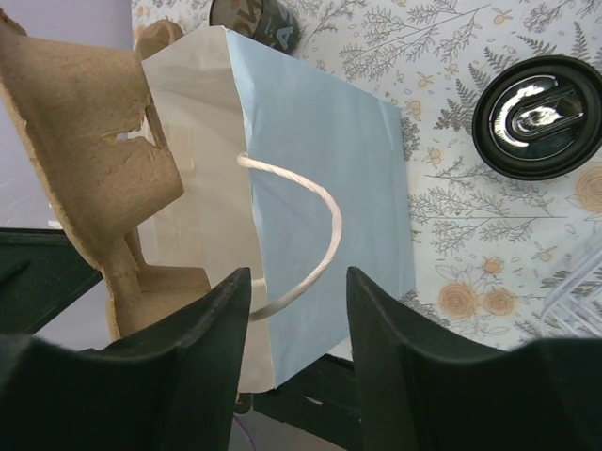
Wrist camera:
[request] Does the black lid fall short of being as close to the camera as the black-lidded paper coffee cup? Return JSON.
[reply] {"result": "no"}
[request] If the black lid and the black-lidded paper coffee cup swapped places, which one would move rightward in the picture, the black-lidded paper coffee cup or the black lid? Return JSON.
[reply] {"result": "the black-lidded paper coffee cup"}
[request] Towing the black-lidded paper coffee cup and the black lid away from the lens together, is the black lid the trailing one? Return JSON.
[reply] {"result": "yes"}
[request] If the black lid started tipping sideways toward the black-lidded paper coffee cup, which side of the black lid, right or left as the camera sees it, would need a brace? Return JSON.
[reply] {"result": "left"}
